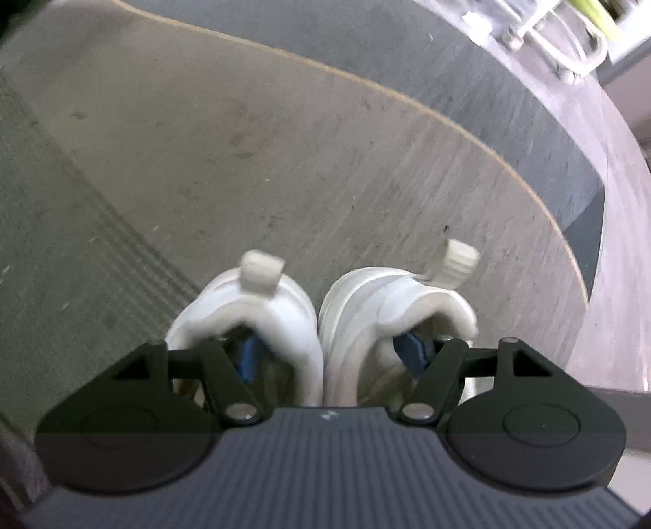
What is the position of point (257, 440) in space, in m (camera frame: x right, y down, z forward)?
(-0.015, 0.035, 0.052)

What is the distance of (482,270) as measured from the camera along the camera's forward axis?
259mm

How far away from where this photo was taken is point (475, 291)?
9.97 inches

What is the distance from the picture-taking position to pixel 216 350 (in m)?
0.08

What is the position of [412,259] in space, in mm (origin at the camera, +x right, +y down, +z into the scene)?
(66, -5, 247)

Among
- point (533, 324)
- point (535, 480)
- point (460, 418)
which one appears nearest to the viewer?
point (535, 480)

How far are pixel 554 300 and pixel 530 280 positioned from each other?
1.96 inches

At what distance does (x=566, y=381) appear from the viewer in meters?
0.06

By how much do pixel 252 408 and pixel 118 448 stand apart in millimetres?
33

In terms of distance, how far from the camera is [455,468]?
4.4 centimetres

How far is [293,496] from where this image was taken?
39 mm

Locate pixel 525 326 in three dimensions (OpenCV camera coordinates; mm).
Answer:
(196, 63, 260)

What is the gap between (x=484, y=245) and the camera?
0.26 meters

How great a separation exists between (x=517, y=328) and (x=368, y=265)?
0.17m

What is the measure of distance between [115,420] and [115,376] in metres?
0.02

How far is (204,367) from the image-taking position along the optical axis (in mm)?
74

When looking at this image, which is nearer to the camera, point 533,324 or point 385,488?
point 385,488

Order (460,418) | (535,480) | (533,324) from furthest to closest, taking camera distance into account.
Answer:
(533,324), (460,418), (535,480)

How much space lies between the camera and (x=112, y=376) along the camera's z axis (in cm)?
6.4

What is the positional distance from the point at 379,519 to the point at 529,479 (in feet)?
0.09

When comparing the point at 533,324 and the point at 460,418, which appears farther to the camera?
the point at 533,324

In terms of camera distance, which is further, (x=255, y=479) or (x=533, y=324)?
(x=533, y=324)
